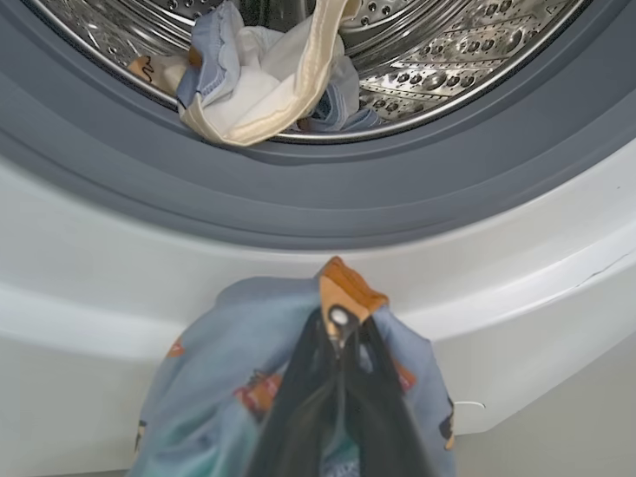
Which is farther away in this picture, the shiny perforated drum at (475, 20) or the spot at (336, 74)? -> The shiny perforated drum at (475, 20).
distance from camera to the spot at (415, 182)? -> It's roughly 213mm from the lens.
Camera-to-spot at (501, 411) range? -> The depth is 404mm.
